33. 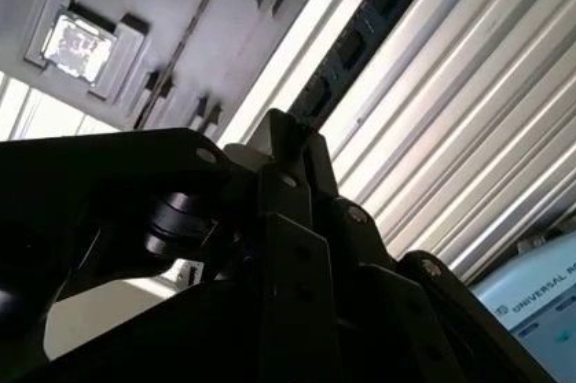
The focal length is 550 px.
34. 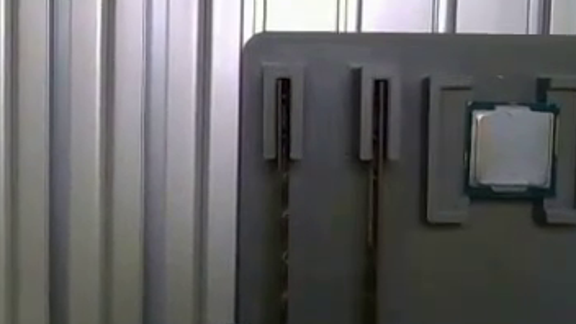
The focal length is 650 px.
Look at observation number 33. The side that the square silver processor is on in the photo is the left.
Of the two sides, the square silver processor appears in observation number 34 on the right.
